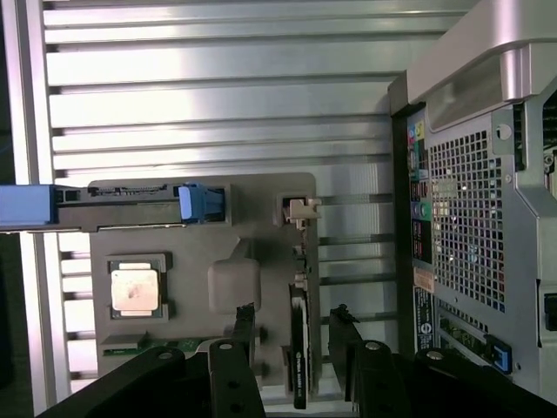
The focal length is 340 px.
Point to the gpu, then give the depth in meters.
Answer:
(298, 349), 0.260 meters

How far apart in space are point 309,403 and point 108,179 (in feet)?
0.981

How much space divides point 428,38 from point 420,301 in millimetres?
257

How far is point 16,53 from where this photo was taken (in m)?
0.330

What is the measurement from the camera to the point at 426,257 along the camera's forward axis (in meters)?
0.298

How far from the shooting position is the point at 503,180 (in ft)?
0.642

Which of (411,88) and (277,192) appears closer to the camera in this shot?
(411,88)

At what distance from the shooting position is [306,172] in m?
0.334

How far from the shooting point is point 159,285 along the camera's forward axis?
316 mm

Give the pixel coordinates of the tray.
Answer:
(253, 200)

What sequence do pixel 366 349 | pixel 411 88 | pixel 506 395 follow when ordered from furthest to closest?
pixel 411 88
pixel 366 349
pixel 506 395

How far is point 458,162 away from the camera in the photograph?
0.245 meters

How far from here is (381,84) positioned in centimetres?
33.5

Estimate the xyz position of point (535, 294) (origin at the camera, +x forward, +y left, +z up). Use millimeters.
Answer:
(176, -134, -43)

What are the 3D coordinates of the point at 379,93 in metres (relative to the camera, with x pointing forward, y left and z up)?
(0.335, -0.100, 0.117)

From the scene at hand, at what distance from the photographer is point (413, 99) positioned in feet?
0.902

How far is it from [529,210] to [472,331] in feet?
0.351

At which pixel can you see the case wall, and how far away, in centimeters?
[470,200], 23.2 centimeters

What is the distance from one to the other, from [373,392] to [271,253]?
0.256 m

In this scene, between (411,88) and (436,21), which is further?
(436,21)
